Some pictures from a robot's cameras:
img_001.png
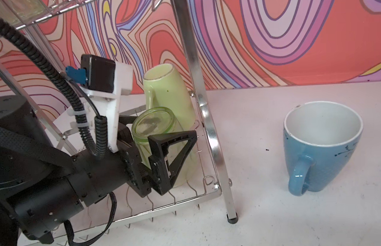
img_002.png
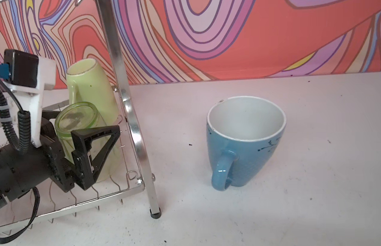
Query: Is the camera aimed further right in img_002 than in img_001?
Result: yes
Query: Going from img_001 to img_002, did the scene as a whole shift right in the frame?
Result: no
